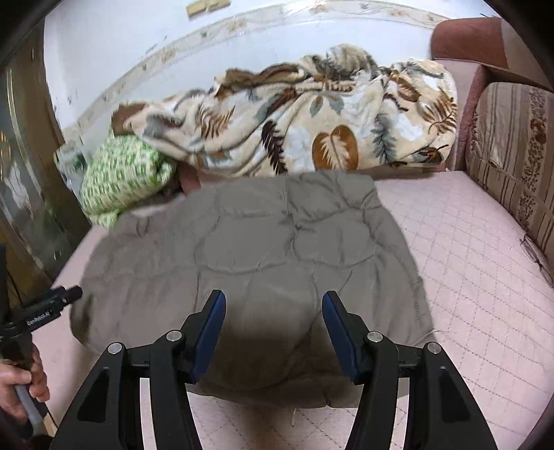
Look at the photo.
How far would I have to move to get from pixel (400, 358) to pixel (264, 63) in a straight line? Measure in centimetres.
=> 81.0 centimetres.
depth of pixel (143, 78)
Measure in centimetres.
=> 58.0 centimetres.
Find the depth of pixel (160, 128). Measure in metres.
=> 0.456 metres.
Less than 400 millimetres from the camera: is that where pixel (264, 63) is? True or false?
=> False.
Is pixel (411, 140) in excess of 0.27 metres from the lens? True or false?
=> True.
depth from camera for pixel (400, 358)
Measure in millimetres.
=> 62 millimetres.
